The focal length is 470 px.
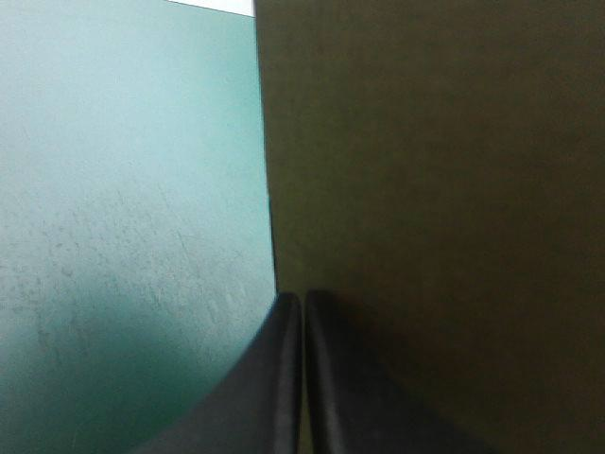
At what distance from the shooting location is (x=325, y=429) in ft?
0.220

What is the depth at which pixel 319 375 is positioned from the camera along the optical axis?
82 millimetres

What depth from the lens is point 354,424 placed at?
2.53 inches

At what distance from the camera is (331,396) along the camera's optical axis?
73 millimetres

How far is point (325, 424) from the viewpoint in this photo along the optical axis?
0.222 feet

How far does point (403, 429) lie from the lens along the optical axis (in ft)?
0.205

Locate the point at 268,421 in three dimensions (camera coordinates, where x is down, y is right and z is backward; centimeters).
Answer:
(3.0, -0.4, -6.5)

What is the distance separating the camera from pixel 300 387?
98 millimetres

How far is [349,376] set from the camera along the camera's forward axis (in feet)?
0.257

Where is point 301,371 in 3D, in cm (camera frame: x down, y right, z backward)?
(3.5, 0.0, -9.9)

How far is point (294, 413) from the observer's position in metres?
0.075
